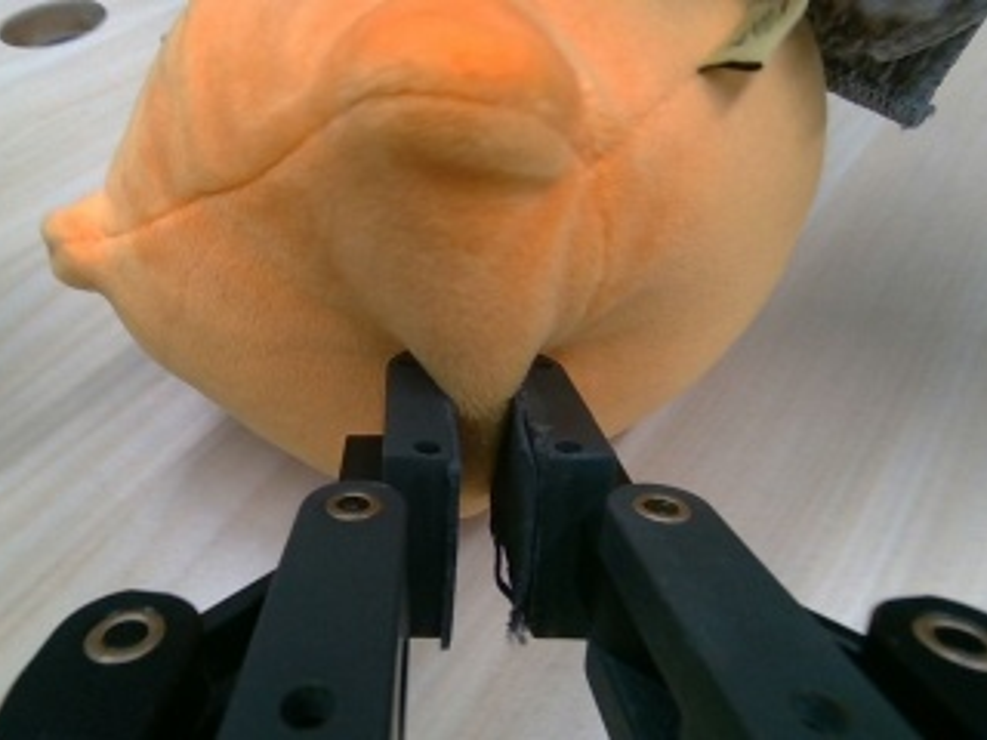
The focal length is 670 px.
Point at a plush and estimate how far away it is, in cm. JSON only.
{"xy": [473, 183], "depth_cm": 9.3}
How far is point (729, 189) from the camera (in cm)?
11.2
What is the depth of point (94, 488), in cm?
15.8
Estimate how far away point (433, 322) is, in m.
0.09
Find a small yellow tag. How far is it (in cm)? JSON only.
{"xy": [769, 29], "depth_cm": 11.3}
